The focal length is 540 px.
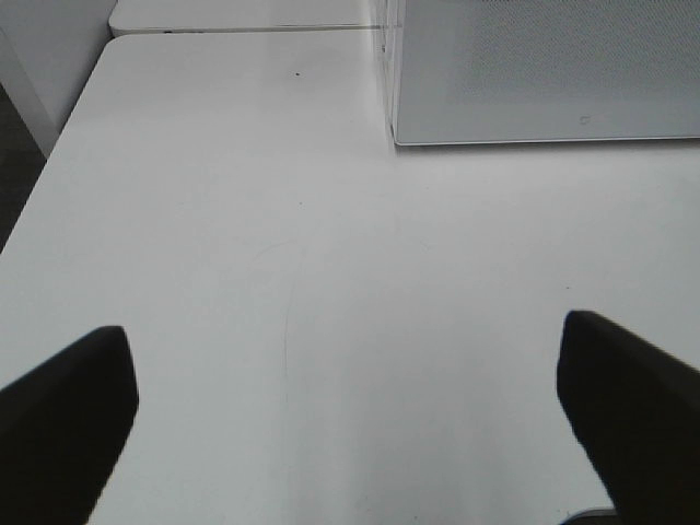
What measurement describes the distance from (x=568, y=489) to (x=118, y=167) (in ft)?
1.538

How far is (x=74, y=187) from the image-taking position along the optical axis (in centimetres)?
51.7

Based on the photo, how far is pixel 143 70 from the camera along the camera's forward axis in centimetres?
64.3

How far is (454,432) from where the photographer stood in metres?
0.360

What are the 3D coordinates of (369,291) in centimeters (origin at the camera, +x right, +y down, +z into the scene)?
(1.7, 4.3, 43.4)

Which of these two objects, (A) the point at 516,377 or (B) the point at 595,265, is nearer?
(A) the point at 516,377

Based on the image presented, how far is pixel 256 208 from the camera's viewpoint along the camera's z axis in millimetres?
495

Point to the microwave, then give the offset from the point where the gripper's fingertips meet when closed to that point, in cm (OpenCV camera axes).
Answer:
[547, 65], offset (17.0, -17.9, 34.2)

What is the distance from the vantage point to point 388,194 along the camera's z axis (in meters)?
0.503

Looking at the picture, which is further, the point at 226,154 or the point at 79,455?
the point at 226,154

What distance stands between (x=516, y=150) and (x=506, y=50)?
116 millimetres

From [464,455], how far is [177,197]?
1.094 feet

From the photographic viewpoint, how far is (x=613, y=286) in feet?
1.418

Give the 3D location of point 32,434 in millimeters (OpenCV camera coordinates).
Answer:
(-49, 31, 85)

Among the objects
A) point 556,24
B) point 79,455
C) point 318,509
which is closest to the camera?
point 79,455

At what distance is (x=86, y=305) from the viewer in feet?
1.411

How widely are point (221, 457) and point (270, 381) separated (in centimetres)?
5.9

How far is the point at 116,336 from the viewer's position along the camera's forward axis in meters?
0.114
